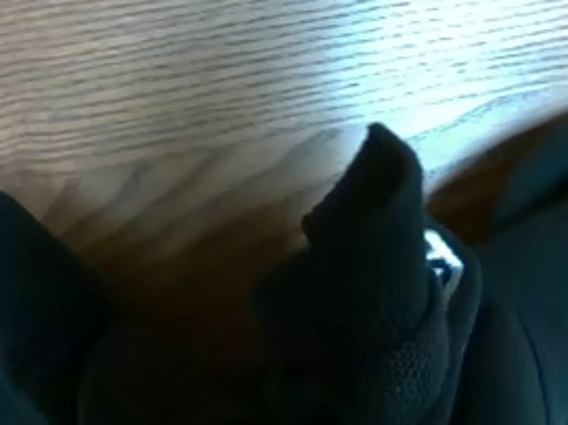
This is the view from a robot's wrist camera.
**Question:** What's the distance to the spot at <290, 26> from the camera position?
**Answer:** The camera is 30.2 cm from the spot at <290, 26>.

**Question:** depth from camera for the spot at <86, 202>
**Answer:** 31.7 cm.

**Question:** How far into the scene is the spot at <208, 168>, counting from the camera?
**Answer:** Roughly 31.2 cm.

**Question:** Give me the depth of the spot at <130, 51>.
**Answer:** I'd estimate 30.7 cm.

